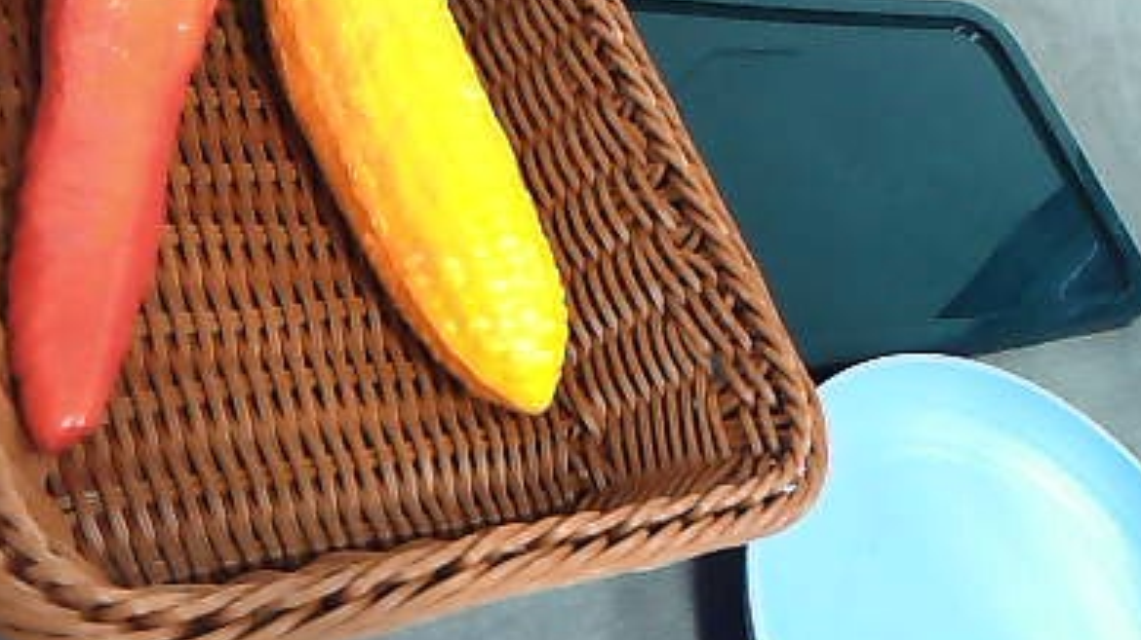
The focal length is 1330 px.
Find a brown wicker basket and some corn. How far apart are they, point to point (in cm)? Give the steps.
Brown wicker basket: pixel (294, 489), depth: about 31.5 cm
Corn: pixel (411, 147), depth: about 32.4 cm
Gap in the image plane: about 8.7 cm
Depth gap = 32.4 - 31.5 = 0.9 cm
Straight-line distance = sqrt(gap in the image plane^2 + depth gap^2) = sqrt(8.7^2 + 0.9^2) = 8.7 cm
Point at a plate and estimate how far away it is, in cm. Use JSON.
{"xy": [996, 623], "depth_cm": 43.1}
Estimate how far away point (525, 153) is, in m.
0.38
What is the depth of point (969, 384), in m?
0.45
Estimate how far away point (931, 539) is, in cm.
43.3
